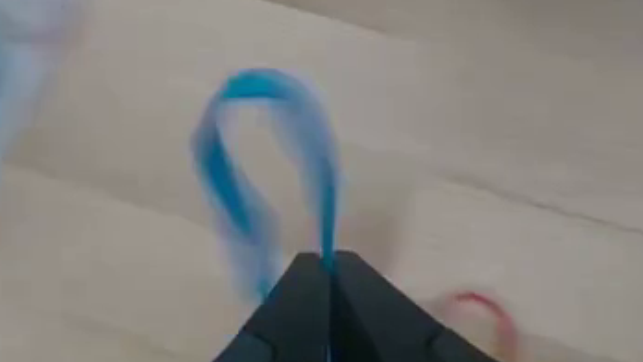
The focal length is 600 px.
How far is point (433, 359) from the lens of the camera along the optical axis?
0.068m

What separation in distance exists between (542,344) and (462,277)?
1.39 inches

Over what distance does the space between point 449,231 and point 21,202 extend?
16.5 cm

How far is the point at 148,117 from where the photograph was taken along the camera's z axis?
232 mm

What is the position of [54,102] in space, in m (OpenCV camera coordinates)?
(-0.107, -0.032, 0.232)

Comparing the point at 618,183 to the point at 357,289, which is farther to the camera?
the point at 618,183

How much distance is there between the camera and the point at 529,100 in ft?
0.767

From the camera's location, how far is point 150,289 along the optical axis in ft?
0.723

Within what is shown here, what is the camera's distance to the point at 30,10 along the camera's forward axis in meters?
0.235

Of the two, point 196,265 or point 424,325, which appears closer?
point 424,325

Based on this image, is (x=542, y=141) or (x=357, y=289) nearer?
(x=357, y=289)

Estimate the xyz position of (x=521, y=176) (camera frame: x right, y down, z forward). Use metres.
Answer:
(0.073, -0.002, 0.229)

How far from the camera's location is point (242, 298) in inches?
8.68

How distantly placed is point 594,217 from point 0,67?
9.25 inches

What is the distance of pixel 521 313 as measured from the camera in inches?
8.68

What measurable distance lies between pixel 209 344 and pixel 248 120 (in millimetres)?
86

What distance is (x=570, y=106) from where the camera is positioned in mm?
233

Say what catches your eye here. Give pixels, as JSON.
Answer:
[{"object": "blue rubber band", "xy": [265, 167]}]
